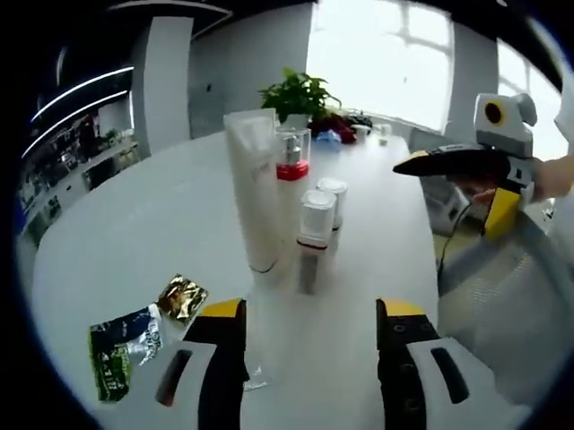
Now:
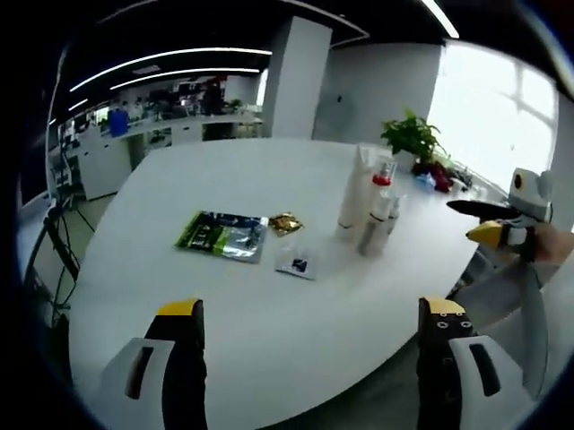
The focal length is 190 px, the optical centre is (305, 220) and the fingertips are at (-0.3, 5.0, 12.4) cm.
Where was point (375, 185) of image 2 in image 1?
[285, 185]
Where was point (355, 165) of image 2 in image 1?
[234, 162]
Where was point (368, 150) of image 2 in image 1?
[250, 126]
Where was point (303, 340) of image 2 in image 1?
out of view
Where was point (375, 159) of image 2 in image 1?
[268, 135]
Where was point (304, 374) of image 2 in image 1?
out of view
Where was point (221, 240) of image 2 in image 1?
[127, 372]
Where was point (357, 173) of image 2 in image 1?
[244, 177]
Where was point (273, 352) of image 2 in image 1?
out of view
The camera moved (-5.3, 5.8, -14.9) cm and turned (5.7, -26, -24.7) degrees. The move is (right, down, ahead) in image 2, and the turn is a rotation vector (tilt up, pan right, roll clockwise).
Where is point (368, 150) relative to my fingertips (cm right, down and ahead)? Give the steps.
Same point in image 1: (250, 126)
Lens distortion: too large to triangulate
Estimated depth ≈ 27.4 cm
Right of the camera ≈ 9.9 cm
Down from the camera ≈ -11.0 cm
From the fingertips = (right, down, depth) - fingertips = (9.9, -11.0, 27.4) - (-0.3, 5.0, 12.4) = (10.2, -16.0, 15.0) cm
Between the fingers? no
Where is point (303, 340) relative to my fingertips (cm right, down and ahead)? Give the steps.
Same point in image 1: out of view, so can't triangulate
Estimated depth ≈ 19.3 cm
Right of the camera ≈ -0.2 cm
Down from the camera ≈ 14.3 cm
From the fingertips = (right, down, depth) - fingertips = (-0.2, 14.3, 19.3) - (-0.3, 5.0, 12.4) = (0.1, 9.3, 6.9) cm
Between the fingers? no
